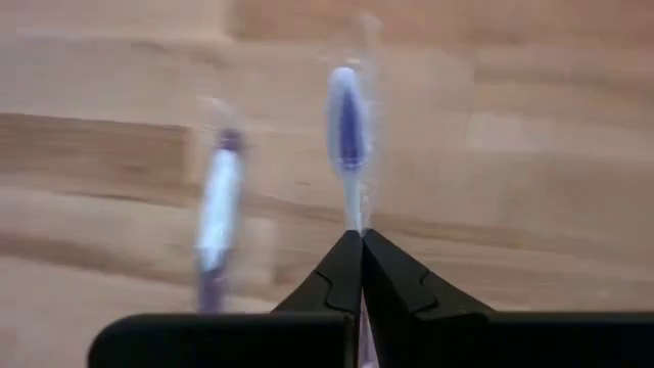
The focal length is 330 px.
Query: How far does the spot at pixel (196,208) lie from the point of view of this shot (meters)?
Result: Approximately 0.17 meters
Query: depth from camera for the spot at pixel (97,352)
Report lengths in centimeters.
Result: Approximately 4 centimeters
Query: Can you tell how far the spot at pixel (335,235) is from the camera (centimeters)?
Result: Approximately 16 centimeters
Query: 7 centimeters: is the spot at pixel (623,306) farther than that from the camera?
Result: Yep
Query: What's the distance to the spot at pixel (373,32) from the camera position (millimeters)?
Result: Approximately 149 millimeters
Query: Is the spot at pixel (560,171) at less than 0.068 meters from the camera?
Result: Nope
